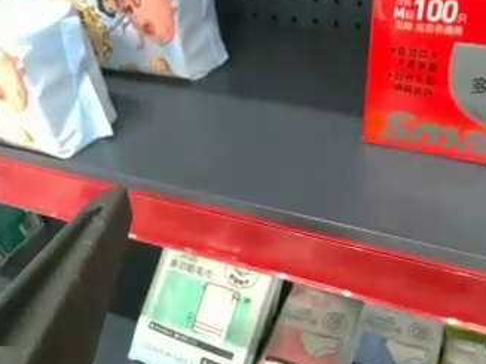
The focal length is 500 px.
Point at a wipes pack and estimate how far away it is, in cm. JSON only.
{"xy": [211, 297], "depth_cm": 69.4}
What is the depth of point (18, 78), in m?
0.361
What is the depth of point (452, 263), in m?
0.306
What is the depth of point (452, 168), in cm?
36.7
